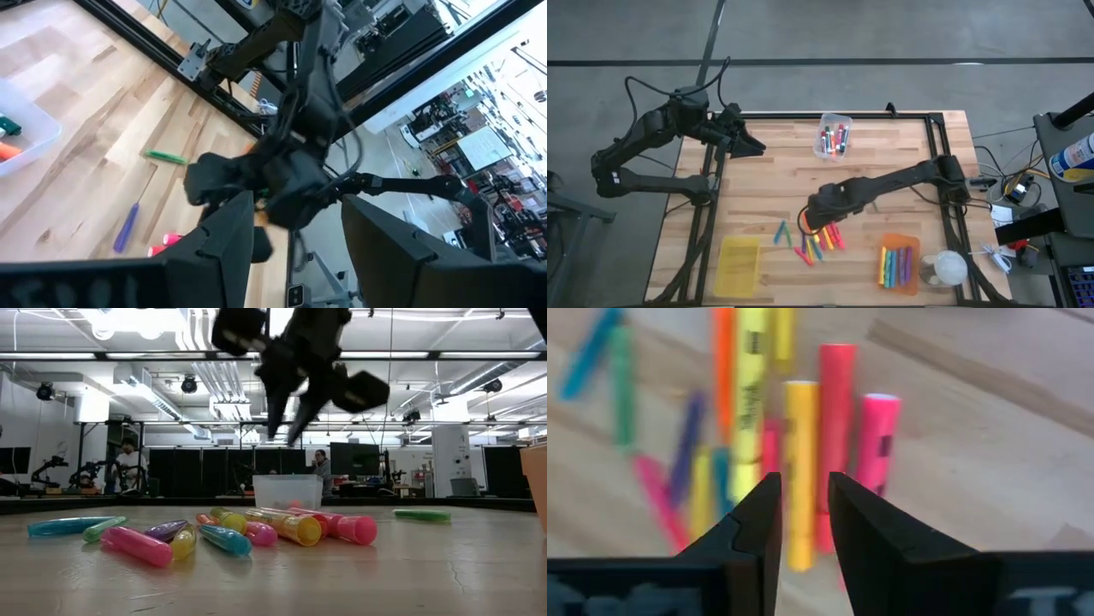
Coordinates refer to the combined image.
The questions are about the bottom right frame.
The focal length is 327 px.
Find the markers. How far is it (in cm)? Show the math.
Pixel: (805, 456)
Edges: (787, 476), (815, 476)
Size in pixels = 815 - 787 = 28 px
Physical size: about 1.6 cm
Distance = focal length * physical size / size in pixels = 327 * 1.6 / 28 = 18.7 cm
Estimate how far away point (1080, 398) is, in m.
0.151
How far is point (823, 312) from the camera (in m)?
0.173
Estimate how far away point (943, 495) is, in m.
0.181
